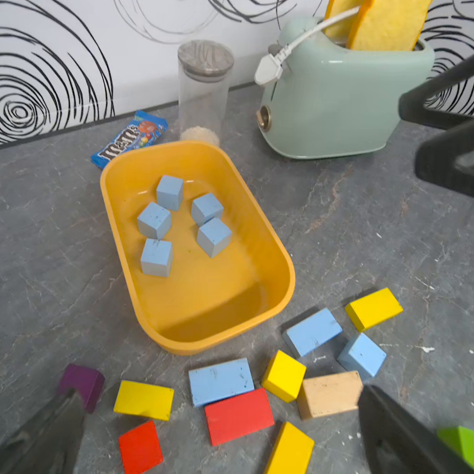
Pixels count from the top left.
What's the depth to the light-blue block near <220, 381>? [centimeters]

29

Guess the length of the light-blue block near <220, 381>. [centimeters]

6

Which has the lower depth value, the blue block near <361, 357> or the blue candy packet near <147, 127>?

blue block

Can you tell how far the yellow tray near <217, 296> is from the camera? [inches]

14

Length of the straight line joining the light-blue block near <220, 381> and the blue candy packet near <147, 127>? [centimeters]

37

